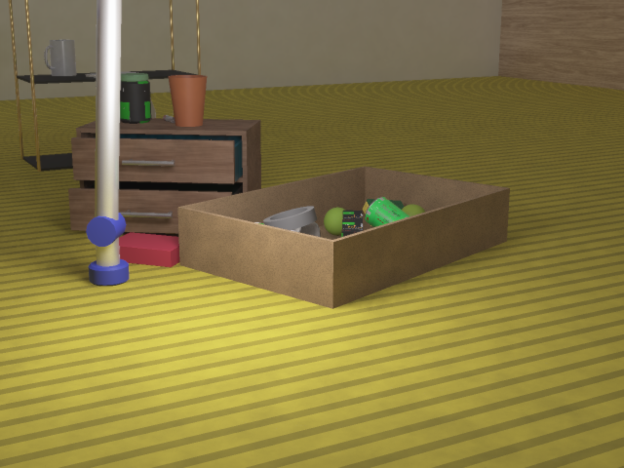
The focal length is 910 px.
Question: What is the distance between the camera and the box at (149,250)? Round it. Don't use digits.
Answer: one hundred eighty-one centimetres

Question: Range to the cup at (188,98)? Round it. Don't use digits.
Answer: two hundred ten centimetres

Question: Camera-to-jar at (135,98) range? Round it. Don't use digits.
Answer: two hundred sixteen centimetres

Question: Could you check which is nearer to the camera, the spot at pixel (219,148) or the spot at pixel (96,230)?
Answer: the spot at pixel (96,230)

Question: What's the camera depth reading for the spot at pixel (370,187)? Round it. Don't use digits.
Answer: two hundred twenty-two centimetres

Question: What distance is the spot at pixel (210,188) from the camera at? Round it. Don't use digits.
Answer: two hundred nineteen centimetres

